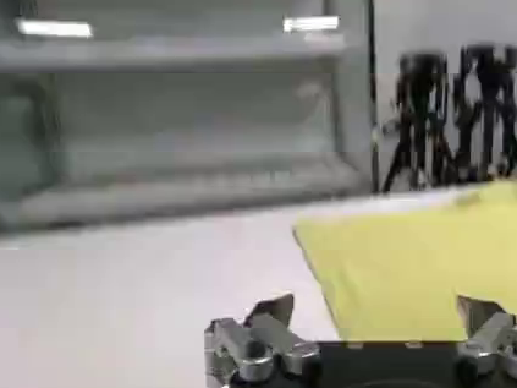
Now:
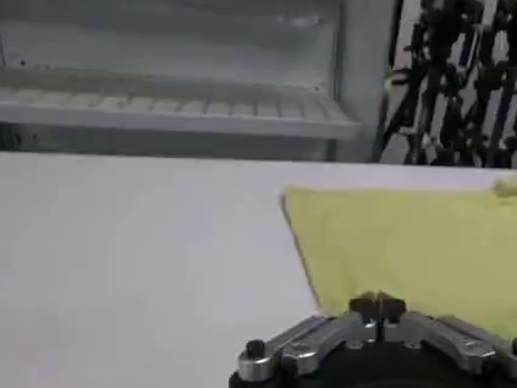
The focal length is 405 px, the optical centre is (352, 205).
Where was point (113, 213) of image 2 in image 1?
[180, 253]
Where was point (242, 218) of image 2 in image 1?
[267, 244]
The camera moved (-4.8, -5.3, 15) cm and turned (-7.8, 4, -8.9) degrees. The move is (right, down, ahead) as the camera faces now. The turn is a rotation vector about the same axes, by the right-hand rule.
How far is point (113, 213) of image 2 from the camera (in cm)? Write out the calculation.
Match in image 1: (180, 253)
Lens distortion: small
With the camera's turn undone = (180, 253) rotated by (7.8, -4, 8.9) degrees = (145, 168)
Shift in y = 168 − 213 = -45 px
Pixels from centre = 168 − 205 = -37 px
Depth = (focal length × move down − pixels from centre × move ahead) / shift = (405 × (-5.3) − (-37) × 15) / (-45) = (-2146.5 − (-555)) / (-45) = -1591.5 / (-45) = 35.4 cm
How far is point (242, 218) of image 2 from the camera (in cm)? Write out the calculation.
Match in image 1: (267, 244)
Lens distortion: small
With the camera's turn undone = (267, 244) rotated by (7.8, -4, 8.9) degrees = (236, 173)
Shift in y = 173 − 218 = -45 px
Pixels from centre = 173 − 205 = -32 px
Depth = (focal length × move down − pixels from centre × move ahead) / shift = (405 × (-5.3) − (-32) × 15) / (-45) = (-2146.5 − (-480)) / (-45) = -1666.5 / (-45) = 37.0 cm
